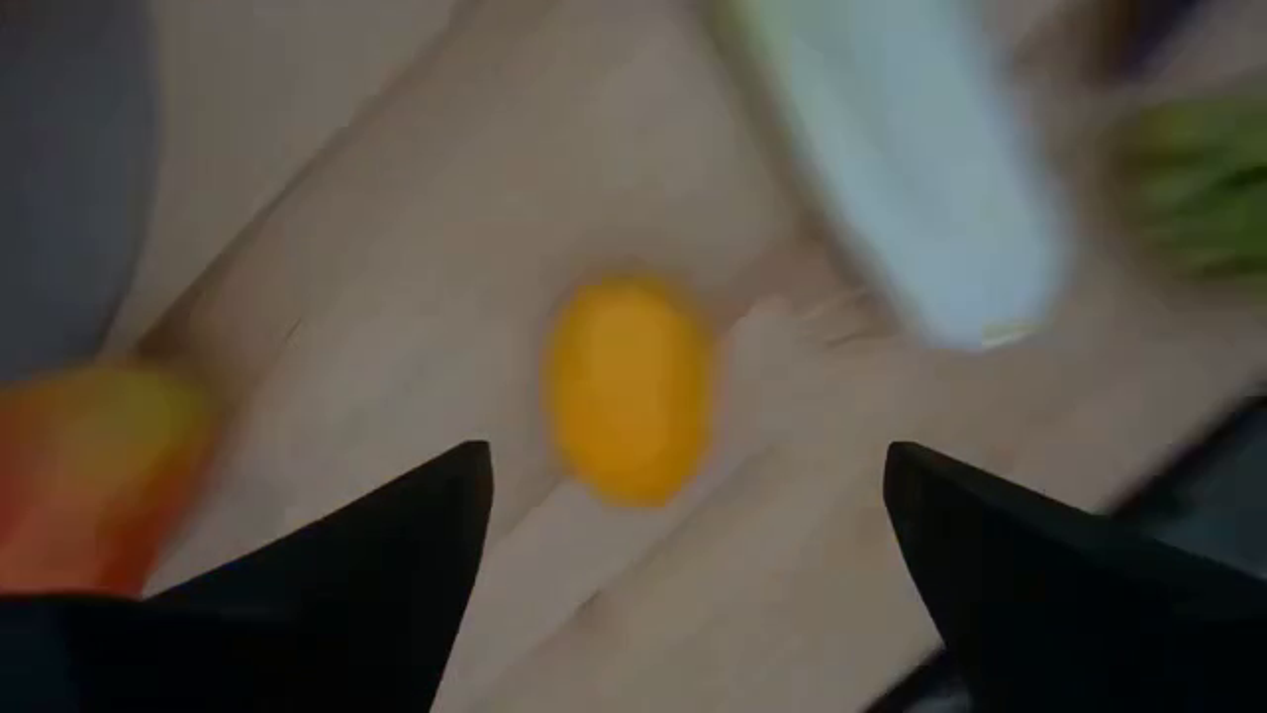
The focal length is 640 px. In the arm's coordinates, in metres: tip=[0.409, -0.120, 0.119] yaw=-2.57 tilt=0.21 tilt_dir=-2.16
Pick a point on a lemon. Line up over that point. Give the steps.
Lemon: pixel (628, 387)
Going straight down, the gripper lands at: (619, 356)
Gap right in the picture ~ 0.002 m
Gap up in the picture ~ -0.008 m
Picture right, in the arm's axes = (cos(yaw), sin(yaw)) = (cos(-2.57), sin(-2.57)) = (-0.841, -0.541)
Picture up, in the arm's axes = (-sin(yaw), cos(yaw)) = (0.541, -0.841)
Move = gap right * picture right + gap up * picture up = 0.002 * (-0.841, -0.541) + (-0.008) * (0.541, -0.841) = (-0.006, 0.006) m
New position = tip + move = (0.409, -0.120) + (-0.006, 0.006) = (0.403, -0.114) m
Distance to move = sqrt((-0.006)**2 + 0.006**2) = 0.008 m
Lined up already (within 0.02 m)? 0.008 < 0.02, so yes
